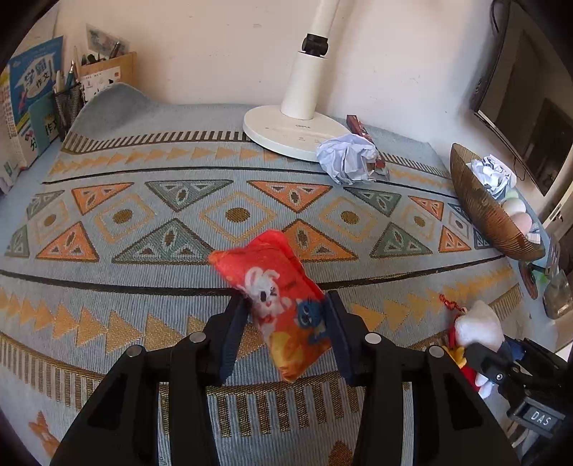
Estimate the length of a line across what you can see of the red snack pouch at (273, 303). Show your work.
Real size ≈ 3.6 cm
Edges: (252, 317), (310, 280)
Size in the image = √((310 − 252)² + (317 − 280)²) = 69 px
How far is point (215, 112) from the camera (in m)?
0.286
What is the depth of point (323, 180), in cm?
22.3
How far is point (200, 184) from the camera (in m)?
0.183
